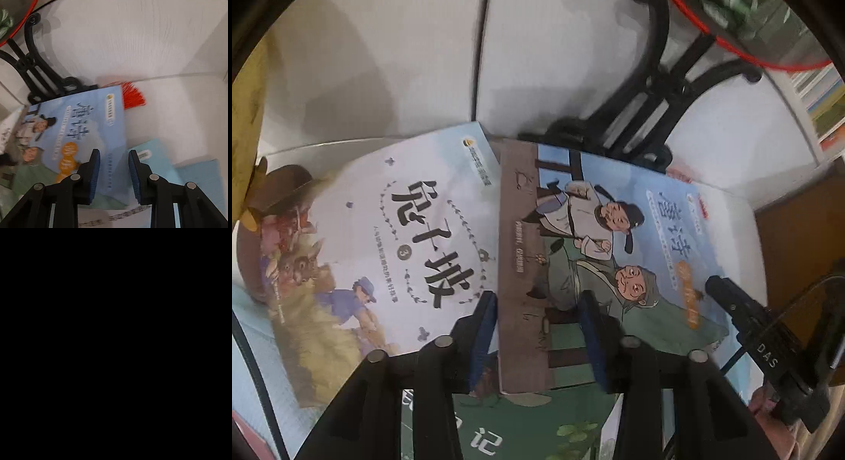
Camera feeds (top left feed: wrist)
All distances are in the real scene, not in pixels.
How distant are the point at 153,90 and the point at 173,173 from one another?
0.456 feet

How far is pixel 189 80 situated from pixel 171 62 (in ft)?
0.162

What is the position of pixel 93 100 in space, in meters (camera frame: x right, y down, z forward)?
(-0.032, -0.022, 0.200)

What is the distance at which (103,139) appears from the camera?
153mm

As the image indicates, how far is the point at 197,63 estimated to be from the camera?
0.190 m

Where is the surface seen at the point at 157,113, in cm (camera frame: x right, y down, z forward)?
(6.4, -0.1, 17.8)

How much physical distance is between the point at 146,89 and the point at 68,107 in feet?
0.452

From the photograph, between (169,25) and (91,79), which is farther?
(91,79)

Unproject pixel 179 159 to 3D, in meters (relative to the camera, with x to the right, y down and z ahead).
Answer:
(0.082, 0.055, 0.132)

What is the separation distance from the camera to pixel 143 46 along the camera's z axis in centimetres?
16.7

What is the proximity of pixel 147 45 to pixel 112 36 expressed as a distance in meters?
0.057

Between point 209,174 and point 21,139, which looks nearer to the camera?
point 209,174

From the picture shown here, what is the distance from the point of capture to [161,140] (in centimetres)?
15.4

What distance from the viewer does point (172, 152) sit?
140 millimetres

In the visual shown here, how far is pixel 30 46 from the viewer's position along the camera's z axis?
131 millimetres

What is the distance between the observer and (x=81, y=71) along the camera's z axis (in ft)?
0.642

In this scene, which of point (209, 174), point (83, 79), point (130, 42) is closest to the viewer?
point (209, 174)

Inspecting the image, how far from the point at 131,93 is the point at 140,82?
3.1 cm

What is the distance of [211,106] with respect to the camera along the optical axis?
0.533 ft

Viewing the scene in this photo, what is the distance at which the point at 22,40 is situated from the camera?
0.118 m

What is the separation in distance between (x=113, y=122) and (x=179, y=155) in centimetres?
9.8

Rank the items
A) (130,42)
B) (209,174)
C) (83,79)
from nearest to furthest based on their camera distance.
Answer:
(209,174)
(130,42)
(83,79)

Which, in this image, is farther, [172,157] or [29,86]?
[29,86]
